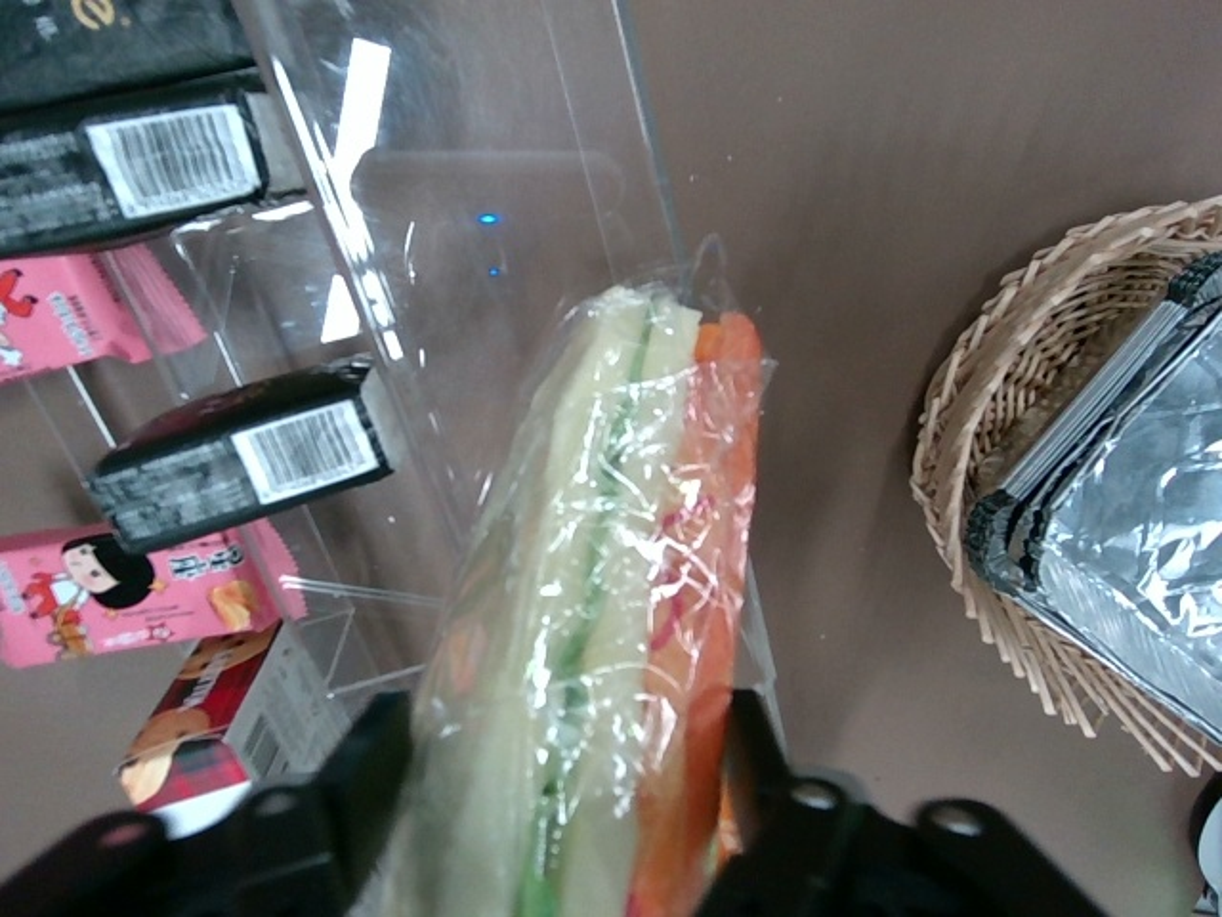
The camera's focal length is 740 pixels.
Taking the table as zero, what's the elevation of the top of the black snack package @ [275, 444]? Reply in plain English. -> Measured up from the table, the highest point of the black snack package @ [275, 444] is at 14.3 centimeters.
